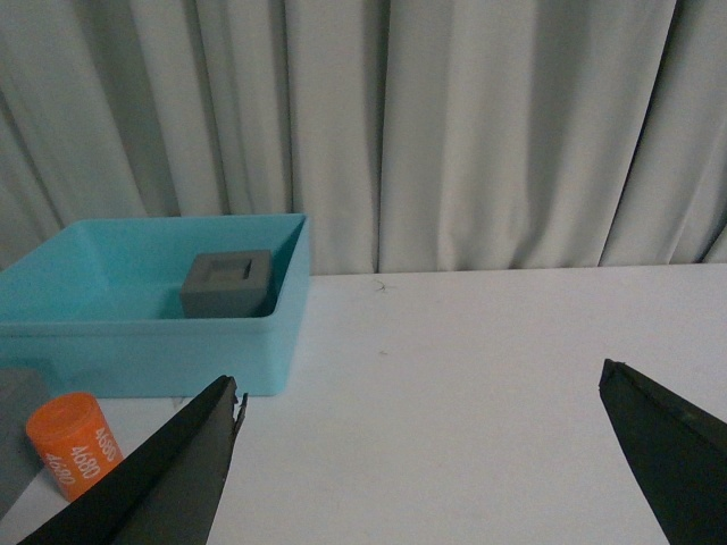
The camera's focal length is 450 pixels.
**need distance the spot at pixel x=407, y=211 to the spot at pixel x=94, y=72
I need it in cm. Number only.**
41.1

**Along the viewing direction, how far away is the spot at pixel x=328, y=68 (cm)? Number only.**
50.7

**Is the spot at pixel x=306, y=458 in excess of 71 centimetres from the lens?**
Nope.

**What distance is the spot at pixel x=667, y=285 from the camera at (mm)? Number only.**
623

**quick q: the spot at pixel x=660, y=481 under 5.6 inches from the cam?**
Yep.

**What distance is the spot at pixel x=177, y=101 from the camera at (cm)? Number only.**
52.4

